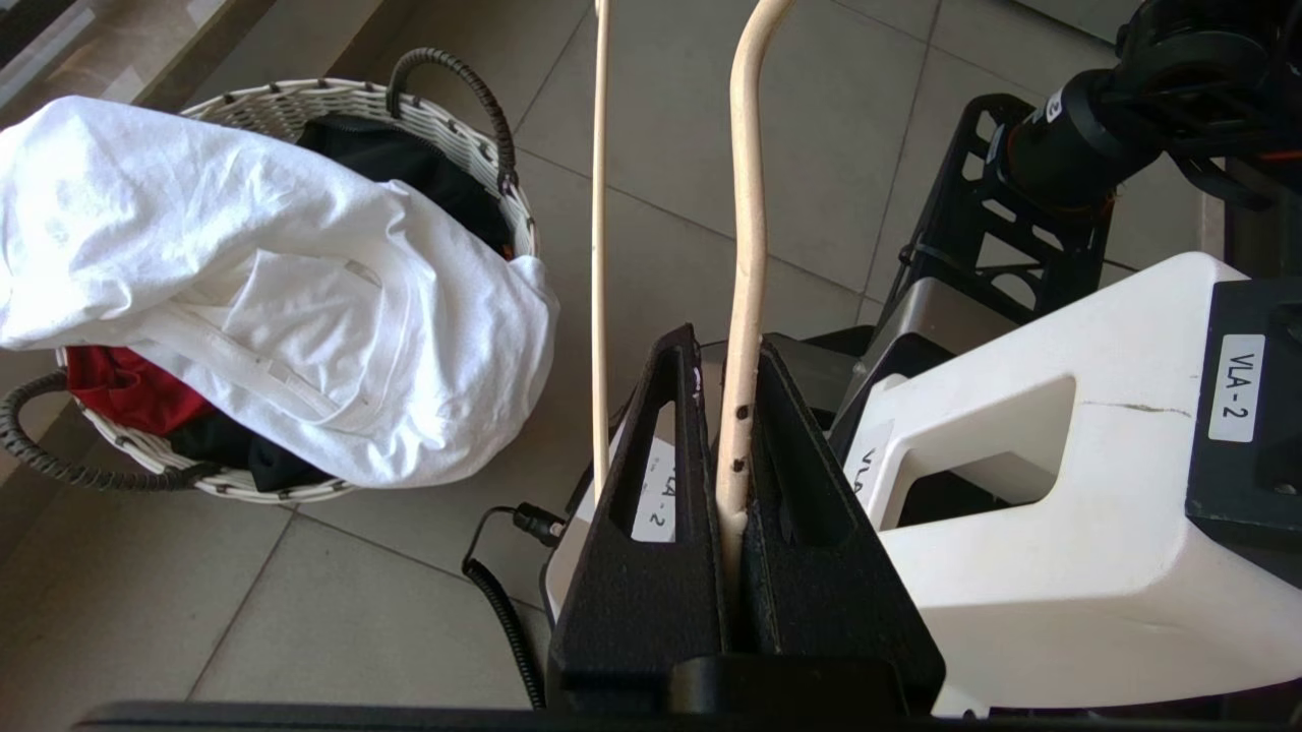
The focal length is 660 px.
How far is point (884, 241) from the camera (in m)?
1.090
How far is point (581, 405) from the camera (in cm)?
90.5
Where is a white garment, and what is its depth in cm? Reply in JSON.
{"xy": [205, 250], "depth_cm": 42.6}
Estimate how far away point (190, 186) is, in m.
0.436
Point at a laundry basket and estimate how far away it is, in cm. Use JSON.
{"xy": [269, 110], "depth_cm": 57.9}
